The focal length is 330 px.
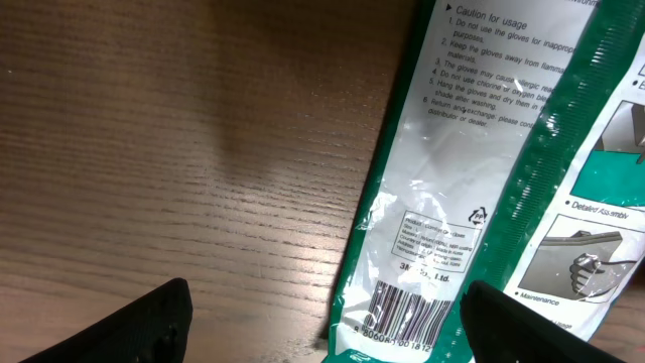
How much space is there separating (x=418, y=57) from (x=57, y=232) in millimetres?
174

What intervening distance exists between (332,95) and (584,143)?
99mm

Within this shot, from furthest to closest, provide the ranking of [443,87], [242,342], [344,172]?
[242,342], [344,172], [443,87]

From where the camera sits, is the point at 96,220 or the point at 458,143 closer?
the point at 458,143

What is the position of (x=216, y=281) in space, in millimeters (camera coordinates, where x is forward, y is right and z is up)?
(160, -53, -49)

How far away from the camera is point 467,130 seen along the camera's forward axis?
12.5cm

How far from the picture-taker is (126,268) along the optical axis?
156 mm

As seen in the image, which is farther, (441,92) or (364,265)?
(364,265)

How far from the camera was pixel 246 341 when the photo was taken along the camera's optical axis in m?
0.17

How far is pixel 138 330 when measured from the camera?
2.86 inches

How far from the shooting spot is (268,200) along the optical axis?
147 millimetres

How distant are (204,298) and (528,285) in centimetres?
15.4

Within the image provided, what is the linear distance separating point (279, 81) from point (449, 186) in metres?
0.08

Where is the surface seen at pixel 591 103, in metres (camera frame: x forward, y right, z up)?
(0.119, 0.098, 0.029)

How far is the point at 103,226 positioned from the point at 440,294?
0.515 feet

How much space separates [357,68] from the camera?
0.13m

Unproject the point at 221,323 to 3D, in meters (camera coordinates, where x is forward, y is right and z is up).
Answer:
(0.169, -0.054, -0.073)

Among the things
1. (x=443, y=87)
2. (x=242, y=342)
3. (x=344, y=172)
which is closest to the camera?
(x=443, y=87)

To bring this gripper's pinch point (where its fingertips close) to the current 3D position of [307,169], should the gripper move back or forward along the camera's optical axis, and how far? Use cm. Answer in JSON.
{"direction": "forward", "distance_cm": 4.7}

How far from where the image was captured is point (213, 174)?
142 mm

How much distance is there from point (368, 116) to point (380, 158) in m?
0.02

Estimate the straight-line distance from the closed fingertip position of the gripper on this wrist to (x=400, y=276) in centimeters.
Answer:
6.3

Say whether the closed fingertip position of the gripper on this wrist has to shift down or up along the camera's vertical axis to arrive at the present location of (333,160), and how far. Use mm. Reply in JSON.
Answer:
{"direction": "up", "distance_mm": 43}

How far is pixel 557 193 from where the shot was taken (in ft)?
0.43

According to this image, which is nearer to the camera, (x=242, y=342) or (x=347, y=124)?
(x=347, y=124)

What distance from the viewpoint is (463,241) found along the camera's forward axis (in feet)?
0.46

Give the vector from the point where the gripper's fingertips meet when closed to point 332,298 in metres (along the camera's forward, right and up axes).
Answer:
(0.071, 0.005, -0.026)
